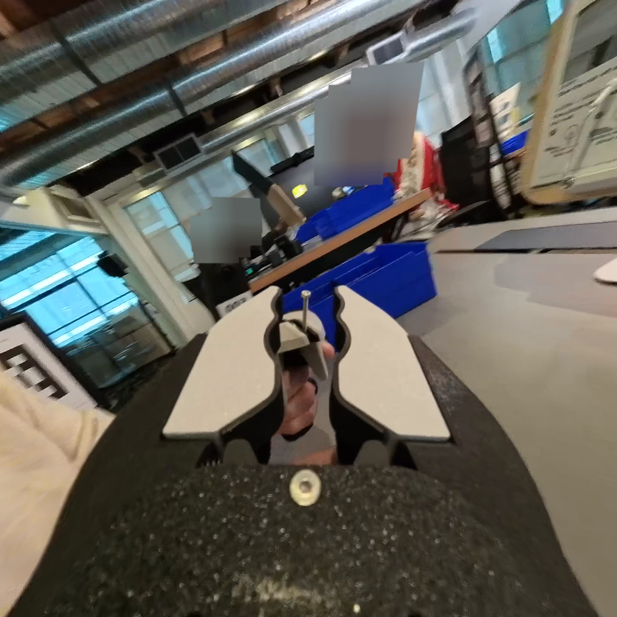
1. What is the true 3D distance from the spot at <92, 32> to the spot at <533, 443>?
About 3152 mm
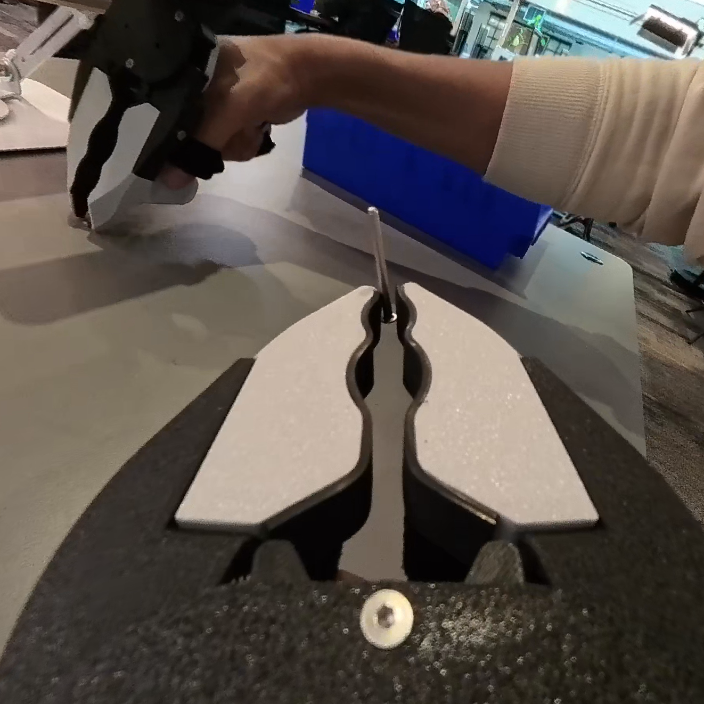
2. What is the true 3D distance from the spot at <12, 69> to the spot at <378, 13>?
About 3580 mm
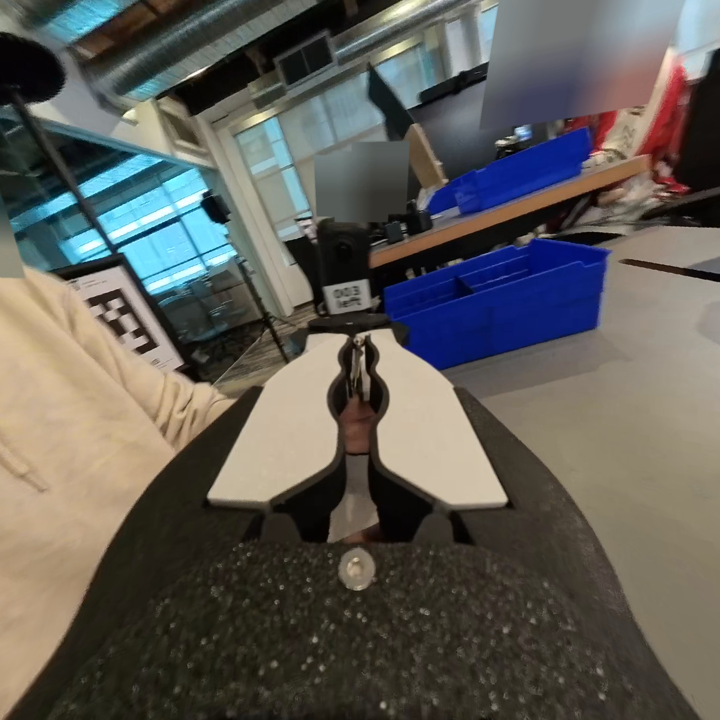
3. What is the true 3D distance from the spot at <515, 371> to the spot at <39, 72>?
About 1994 mm
